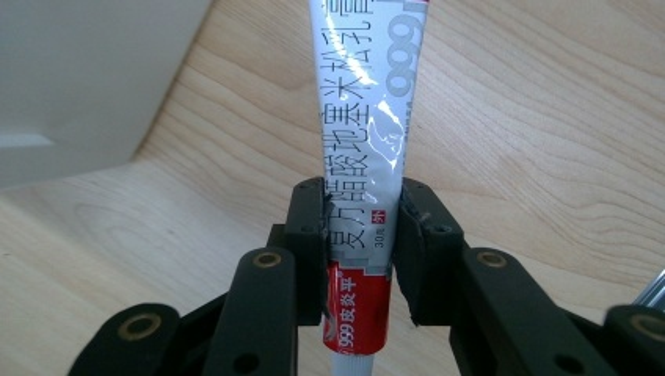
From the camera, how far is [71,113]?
0.380 ft

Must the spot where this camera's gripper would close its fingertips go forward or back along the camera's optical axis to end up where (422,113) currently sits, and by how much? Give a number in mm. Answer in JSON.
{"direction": "forward", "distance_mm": 54}

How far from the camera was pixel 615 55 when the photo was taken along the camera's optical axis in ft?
0.517

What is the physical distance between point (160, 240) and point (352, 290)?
132 mm

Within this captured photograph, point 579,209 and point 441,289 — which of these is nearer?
point 441,289

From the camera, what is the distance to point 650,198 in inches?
6.58

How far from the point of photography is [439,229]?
7.8cm

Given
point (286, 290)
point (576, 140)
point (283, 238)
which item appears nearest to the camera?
point (286, 290)

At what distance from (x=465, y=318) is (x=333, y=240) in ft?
0.124

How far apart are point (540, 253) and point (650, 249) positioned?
0.054 meters

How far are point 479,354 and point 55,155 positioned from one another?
145 mm

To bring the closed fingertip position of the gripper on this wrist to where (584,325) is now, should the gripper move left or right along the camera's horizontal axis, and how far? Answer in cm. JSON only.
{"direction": "right", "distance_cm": 3.8}

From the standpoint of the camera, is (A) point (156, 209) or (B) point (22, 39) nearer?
(B) point (22, 39)

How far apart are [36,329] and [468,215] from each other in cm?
25.2

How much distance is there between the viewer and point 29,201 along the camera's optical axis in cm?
18.4

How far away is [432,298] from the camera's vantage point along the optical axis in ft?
0.257

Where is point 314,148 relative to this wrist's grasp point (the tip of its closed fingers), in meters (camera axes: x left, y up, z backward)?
(0.018, 0.026, -0.059)

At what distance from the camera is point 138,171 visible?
17.9 cm

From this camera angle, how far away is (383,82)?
8.1cm

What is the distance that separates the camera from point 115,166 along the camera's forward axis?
162 mm

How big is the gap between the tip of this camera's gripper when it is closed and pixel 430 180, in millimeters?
72

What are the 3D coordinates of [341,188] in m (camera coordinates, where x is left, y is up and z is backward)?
(-0.002, 0.000, -0.090)

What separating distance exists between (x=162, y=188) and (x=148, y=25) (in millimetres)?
83

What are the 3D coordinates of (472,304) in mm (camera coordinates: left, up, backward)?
(-27, -23, -65)

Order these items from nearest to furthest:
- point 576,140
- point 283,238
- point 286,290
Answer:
point 286,290, point 283,238, point 576,140

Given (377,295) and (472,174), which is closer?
(377,295)

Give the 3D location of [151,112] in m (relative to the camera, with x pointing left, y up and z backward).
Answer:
(0.087, 0.037, -0.164)
